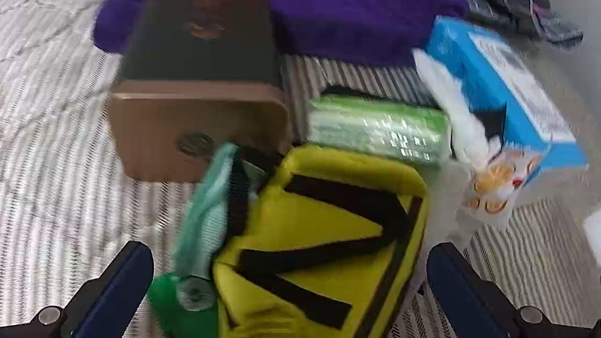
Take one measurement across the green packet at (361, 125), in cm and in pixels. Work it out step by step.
True size ≈ 7.4 cm
Edges: (308, 117), (450, 140)
Size in pixels = √((450 - 308)² + (140 - 117)²) = 144 px
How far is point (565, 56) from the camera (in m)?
0.517
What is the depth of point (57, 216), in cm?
14.3
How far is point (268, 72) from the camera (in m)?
0.143
